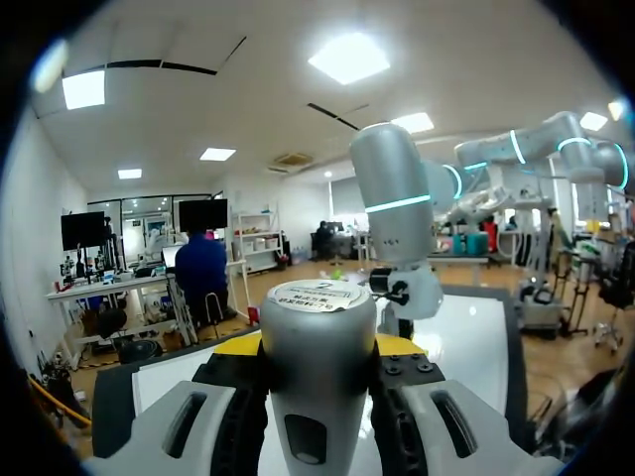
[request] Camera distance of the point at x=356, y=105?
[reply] Around 233cm.
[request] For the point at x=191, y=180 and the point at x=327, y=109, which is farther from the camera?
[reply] That's the point at x=191, y=180.
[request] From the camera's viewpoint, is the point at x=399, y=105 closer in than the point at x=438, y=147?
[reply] yep
